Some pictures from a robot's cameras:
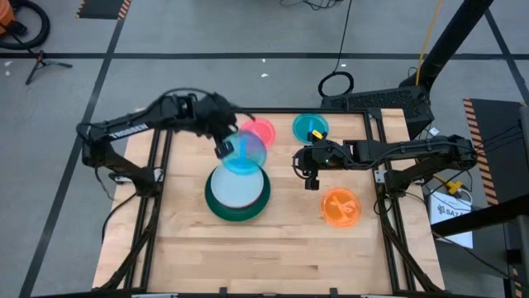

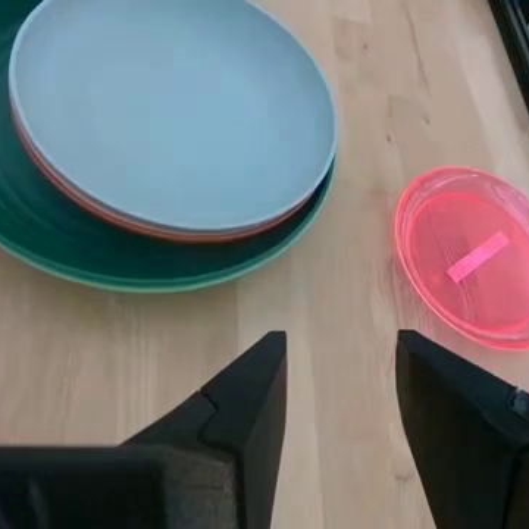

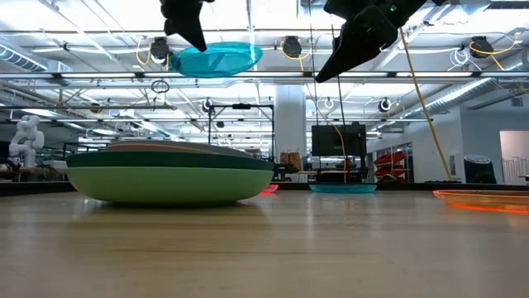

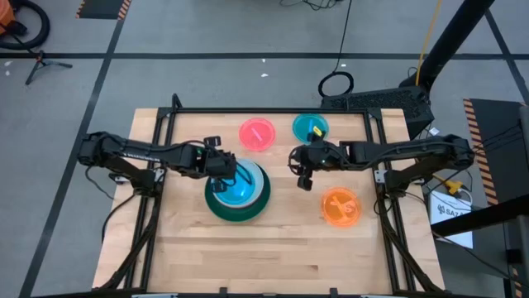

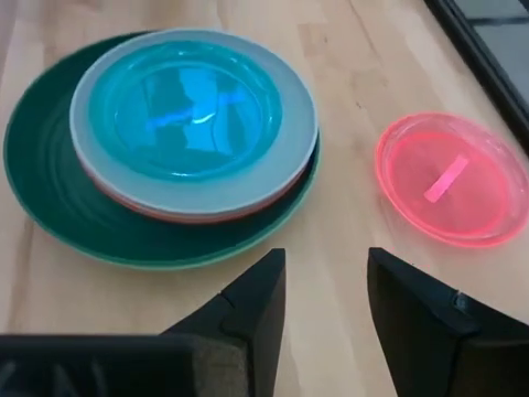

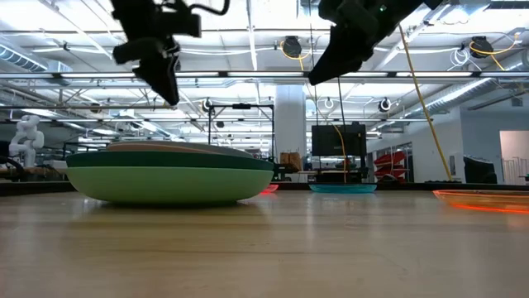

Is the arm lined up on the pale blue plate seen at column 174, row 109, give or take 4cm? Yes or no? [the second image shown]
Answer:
no
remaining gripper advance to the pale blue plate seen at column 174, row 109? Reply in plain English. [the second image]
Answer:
Looks like 21.9cm.
